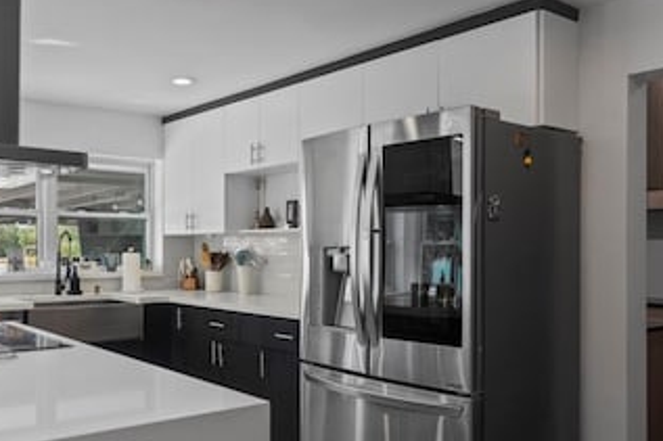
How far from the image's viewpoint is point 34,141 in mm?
4540

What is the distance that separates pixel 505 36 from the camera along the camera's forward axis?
323 cm

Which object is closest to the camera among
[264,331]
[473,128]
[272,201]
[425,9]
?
[473,128]

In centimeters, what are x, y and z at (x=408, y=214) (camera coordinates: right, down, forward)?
(30, -2, 290)

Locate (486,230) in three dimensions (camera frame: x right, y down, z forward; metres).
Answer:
(0.57, 0.05, 2.74)

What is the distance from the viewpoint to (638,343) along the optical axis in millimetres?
3168

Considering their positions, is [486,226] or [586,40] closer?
[486,226]

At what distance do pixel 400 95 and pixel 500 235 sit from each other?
1115 mm

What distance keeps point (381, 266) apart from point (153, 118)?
3.05 metres

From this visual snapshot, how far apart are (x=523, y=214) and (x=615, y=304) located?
618 millimetres

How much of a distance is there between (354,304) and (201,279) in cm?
257

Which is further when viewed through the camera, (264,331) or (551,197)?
(264,331)

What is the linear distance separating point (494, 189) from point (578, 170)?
64 cm

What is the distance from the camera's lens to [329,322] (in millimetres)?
3132

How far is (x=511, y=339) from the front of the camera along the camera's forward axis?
282 cm

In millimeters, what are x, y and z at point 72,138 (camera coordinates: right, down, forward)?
(-1920, -610, 4752)

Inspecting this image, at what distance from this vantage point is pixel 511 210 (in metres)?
2.87

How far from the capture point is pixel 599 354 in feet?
10.4

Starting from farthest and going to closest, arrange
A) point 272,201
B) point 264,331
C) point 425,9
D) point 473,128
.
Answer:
1. point 272,201
2. point 264,331
3. point 425,9
4. point 473,128

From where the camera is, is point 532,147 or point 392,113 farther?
point 392,113

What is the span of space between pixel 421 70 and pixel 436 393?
1629 mm

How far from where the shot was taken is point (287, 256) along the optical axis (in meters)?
4.79

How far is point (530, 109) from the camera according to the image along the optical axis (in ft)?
10.3
